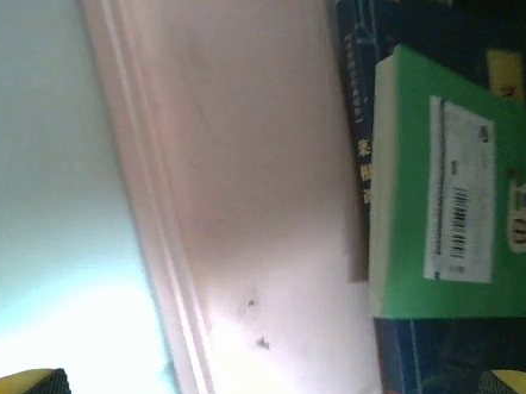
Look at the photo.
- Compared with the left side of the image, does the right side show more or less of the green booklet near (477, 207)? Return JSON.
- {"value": "more"}
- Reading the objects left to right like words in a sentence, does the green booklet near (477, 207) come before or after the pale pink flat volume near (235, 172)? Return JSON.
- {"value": "after"}
